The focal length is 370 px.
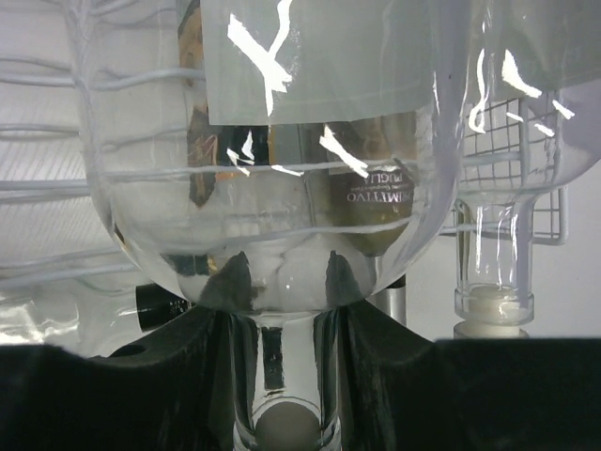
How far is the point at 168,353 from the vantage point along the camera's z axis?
6.9cm

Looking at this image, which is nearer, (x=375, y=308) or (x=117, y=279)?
(x=375, y=308)

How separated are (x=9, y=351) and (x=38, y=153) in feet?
0.85

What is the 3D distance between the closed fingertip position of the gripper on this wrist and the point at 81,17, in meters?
0.23

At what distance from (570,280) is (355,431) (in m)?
0.44

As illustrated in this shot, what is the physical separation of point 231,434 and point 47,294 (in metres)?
0.20

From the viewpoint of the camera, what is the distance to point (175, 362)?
64 mm

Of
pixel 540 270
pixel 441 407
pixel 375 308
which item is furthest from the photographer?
pixel 540 270

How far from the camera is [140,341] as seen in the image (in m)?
0.08

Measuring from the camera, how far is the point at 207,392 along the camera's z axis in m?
0.08

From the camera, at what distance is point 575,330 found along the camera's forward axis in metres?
0.41

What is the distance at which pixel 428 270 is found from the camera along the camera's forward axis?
0.34m

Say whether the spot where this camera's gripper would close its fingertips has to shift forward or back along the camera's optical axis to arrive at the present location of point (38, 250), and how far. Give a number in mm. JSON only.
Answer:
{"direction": "forward", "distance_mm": 91}

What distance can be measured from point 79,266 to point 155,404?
23.1 centimetres

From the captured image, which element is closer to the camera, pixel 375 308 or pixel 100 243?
pixel 375 308

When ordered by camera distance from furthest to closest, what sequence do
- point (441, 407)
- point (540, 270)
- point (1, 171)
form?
point (540, 270)
point (1, 171)
point (441, 407)

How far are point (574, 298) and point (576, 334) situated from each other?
0.04 meters

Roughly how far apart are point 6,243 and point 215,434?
0.749 feet

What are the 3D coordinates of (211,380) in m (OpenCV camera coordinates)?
(-0.021, 0.036, 0.086)

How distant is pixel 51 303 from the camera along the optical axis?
240 mm

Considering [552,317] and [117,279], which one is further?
[552,317]

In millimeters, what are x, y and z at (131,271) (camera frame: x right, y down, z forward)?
(-120, 30, 256)

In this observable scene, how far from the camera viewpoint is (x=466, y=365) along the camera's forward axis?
0.03 meters

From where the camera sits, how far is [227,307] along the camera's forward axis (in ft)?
0.34

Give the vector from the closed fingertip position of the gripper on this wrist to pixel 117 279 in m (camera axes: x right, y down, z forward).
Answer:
(-0.122, 0.016, 0.104)

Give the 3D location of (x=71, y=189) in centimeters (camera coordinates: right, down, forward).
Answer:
(-15.6, -2.6, 24.6)

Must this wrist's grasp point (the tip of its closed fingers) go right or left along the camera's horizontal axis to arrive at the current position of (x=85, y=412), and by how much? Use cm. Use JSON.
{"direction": "left", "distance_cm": 1.9}
